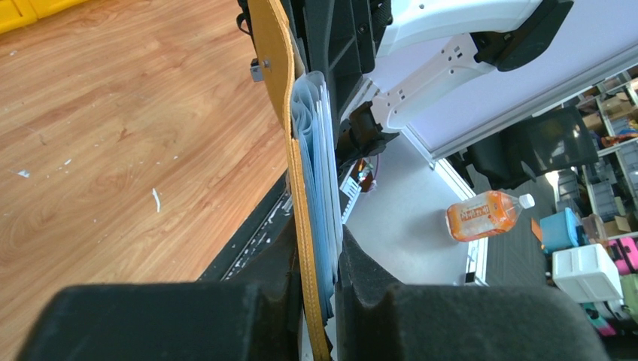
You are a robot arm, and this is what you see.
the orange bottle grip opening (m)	0.105
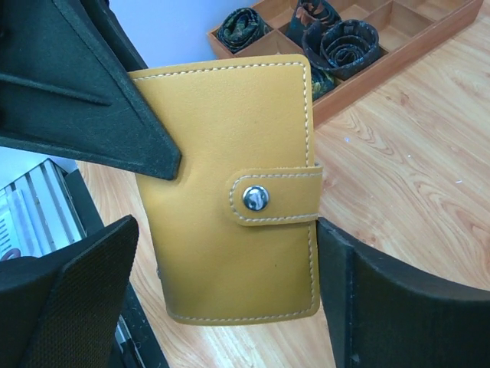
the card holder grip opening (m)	0.073
